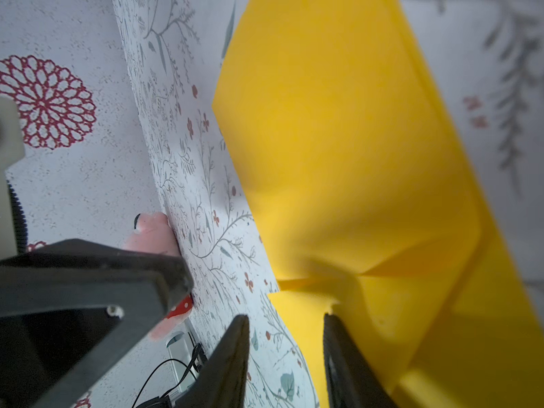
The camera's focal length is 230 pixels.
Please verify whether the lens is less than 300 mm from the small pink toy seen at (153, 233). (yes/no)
no

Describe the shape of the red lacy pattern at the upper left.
It is round, like a doily or flower.

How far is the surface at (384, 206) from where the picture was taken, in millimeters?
Maybe 62 mm.

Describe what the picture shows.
A close-up, tilted view shows a folded yellow cloth on a white surface with a leafy floral pattern, with dark gripper parts at the edge and a pink toy-like object and a red lacy pattern in the background.

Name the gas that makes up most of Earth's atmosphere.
Nitrogen

